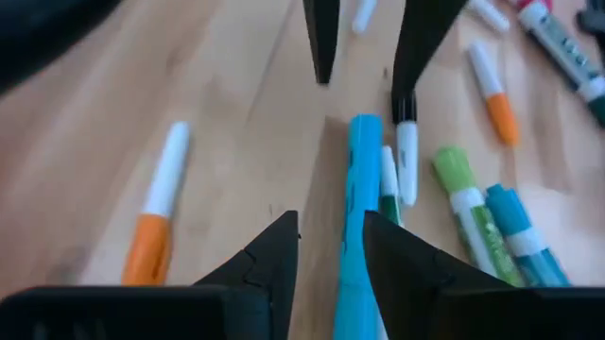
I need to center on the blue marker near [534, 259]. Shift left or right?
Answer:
Right, as far as I can tell.
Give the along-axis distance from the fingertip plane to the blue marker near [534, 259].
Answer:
Roughly 4.3 cm ahead of the tips.
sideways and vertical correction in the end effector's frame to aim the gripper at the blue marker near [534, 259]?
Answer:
It's 11.5 cm to the right and 4.5 cm down in the gripper's frame.
